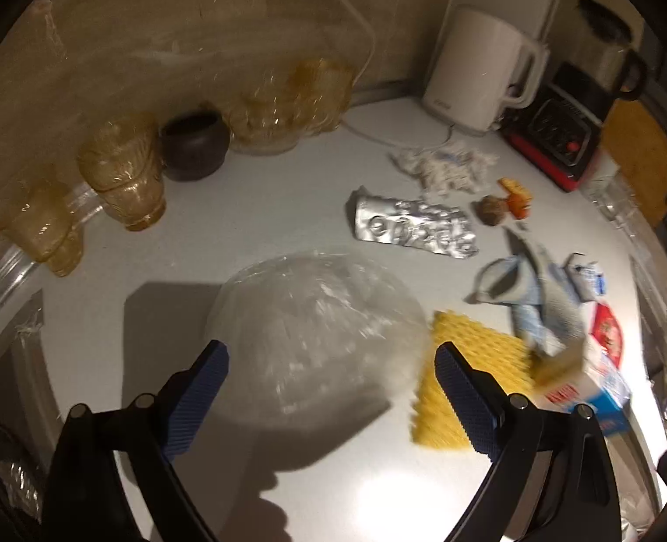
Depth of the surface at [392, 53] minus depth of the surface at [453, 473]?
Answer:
by 24.3 centimeters
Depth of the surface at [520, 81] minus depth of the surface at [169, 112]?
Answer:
by 15.8 centimeters
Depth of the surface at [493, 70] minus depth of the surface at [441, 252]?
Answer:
by 7.8 centimeters
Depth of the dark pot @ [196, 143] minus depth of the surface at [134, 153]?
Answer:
by 5.9 centimeters
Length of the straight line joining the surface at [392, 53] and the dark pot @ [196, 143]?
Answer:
Somewhere around 40.6 centimeters.
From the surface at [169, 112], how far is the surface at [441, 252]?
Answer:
That's roughly 30.9 centimeters.
